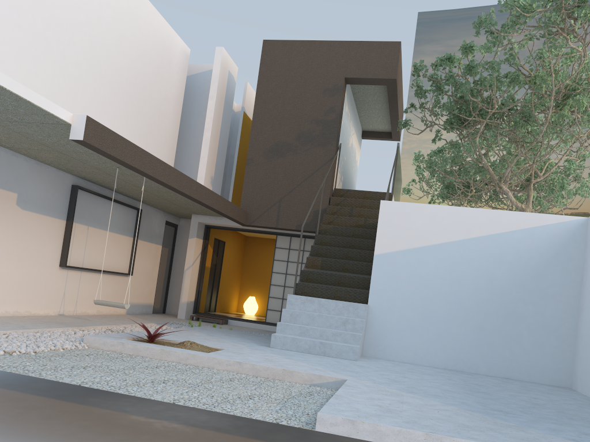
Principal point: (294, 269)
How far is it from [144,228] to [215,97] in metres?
3.15

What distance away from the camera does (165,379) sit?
426 cm

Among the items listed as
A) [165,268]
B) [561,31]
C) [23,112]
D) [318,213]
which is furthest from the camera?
[165,268]

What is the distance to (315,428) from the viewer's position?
3.31 m

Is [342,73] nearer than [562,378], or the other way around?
[562,378]

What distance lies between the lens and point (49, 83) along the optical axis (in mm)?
7172

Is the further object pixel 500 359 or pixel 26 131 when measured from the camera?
pixel 500 359

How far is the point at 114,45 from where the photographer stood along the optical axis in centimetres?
851

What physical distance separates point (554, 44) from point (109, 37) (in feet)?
22.2

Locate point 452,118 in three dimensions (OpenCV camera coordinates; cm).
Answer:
(274, -262, 888)

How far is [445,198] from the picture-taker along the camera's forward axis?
15392 mm

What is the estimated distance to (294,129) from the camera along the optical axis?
9.94 meters

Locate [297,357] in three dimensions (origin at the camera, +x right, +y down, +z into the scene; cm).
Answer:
(3, 105, 602)

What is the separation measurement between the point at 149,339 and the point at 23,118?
2.65 meters

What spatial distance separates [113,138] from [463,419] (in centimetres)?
446

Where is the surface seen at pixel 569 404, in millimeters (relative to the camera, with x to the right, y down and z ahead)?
(2758, 1361, 5111)

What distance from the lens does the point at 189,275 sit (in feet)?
34.5

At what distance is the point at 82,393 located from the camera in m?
6.04

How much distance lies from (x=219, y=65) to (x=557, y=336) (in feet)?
27.2

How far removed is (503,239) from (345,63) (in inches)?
195

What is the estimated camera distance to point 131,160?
590cm

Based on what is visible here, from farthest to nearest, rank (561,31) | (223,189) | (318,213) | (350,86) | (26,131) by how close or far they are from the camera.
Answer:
(223,189), (350,86), (318,213), (561,31), (26,131)
